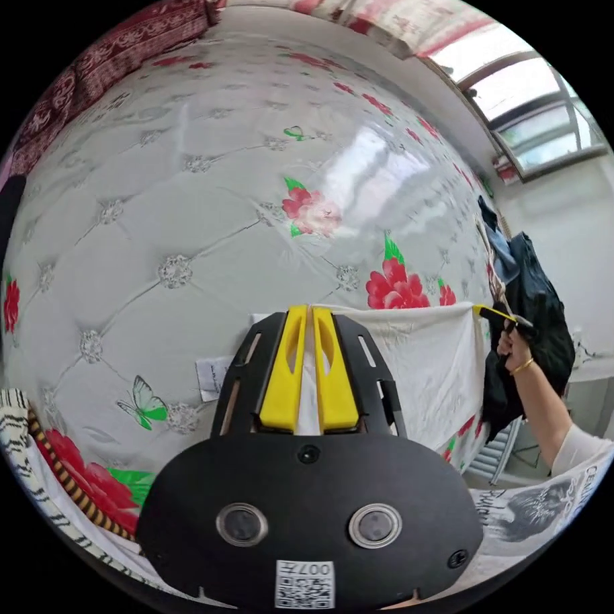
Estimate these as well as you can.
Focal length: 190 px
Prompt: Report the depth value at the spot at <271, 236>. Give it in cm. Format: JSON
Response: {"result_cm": 18.2}

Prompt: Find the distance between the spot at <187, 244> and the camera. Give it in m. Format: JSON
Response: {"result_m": 0.149}

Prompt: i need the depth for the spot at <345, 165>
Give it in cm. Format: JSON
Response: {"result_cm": 25.0}

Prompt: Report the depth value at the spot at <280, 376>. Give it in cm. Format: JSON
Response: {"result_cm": 7.7}

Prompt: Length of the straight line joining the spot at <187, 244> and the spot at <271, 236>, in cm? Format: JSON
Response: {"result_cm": 8.2}

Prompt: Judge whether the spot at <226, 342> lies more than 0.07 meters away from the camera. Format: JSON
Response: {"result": true}

